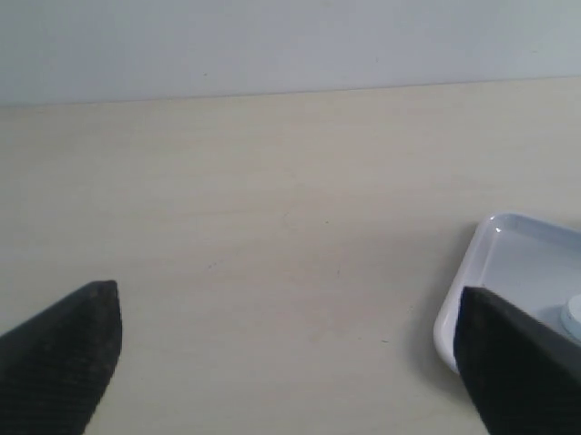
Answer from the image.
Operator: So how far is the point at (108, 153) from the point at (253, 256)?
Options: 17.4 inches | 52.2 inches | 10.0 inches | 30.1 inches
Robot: 10.0 inches
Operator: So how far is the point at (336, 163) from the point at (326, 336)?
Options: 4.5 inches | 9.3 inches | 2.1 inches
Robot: 9.3 inches
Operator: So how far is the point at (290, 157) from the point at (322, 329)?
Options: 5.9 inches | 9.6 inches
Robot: 9.6 inches
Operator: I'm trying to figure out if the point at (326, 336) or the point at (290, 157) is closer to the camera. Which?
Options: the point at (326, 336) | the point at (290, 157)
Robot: the point at (326, 336)
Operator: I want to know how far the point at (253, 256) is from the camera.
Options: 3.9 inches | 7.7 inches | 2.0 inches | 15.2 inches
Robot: 15.2 inches
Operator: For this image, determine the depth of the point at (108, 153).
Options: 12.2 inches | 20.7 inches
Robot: 20.7 inches
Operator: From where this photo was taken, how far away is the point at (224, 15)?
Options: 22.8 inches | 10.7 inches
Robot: 22.8 inches
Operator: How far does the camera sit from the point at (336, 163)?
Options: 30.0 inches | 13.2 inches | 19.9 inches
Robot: 19.9 inches
